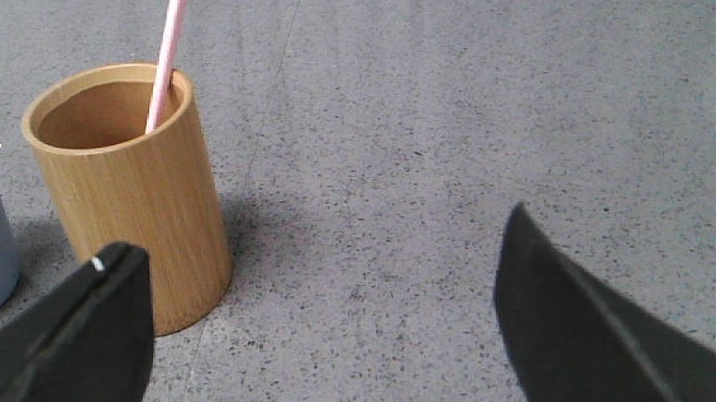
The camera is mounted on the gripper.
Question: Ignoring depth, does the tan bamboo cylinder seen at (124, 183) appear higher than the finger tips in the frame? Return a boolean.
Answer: True

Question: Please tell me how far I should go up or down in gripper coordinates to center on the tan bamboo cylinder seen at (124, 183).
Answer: 0.060 m down

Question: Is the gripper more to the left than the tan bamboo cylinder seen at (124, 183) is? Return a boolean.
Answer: False

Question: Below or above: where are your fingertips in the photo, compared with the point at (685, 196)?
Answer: Below

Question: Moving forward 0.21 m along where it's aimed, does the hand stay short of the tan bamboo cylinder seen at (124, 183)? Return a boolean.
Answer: False

